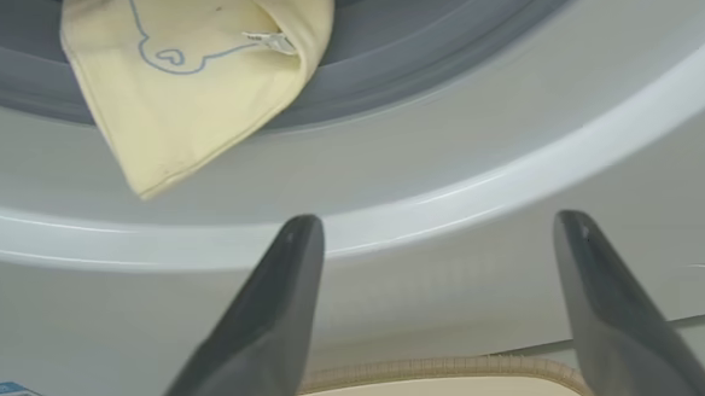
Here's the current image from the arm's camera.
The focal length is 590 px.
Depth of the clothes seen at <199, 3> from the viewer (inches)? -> About 8 in from the camera.
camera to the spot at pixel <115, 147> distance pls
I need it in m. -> Looks like 0.21 m.
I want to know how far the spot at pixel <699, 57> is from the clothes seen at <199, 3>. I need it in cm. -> It's about 19 cm.
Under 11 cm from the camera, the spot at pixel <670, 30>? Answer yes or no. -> no
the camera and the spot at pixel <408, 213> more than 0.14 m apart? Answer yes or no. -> yes
